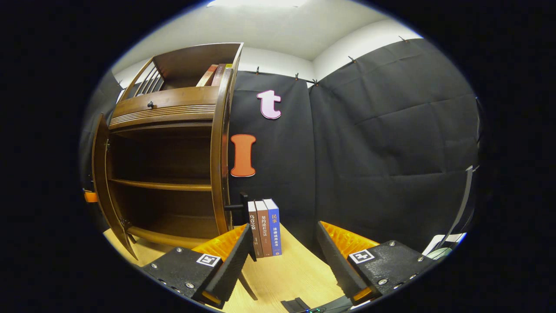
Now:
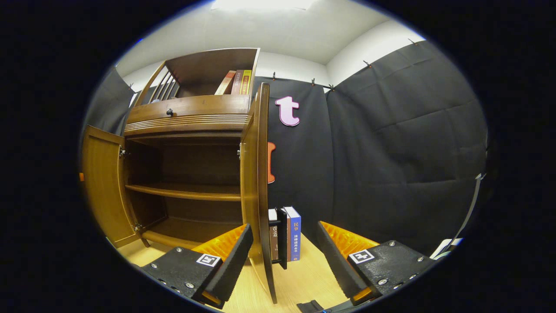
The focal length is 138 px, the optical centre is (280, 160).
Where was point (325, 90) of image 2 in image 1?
[308, 85]
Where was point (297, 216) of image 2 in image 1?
[274, 208]
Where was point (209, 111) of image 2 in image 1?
[188, 102]
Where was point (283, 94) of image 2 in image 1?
[266, 88]
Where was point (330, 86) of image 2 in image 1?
[314, 81]
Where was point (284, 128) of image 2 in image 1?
[265, 121]
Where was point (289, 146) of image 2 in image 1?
[270, 139]
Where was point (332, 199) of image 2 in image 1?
[313, 192]
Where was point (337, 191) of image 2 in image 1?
[318, 185]
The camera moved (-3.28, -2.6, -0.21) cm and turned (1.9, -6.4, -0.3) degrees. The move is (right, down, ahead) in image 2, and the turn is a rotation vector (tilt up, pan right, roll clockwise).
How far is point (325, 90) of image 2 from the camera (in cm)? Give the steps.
Match in image 1: (308, 85)
Lens distortion: too large to triangulate
Depth ≈ 127.6 cm
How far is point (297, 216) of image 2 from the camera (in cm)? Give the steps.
Match in image 1: (274, 208)
Lens distortion: too large to triangulate
Depth ≈ 48.6 cm
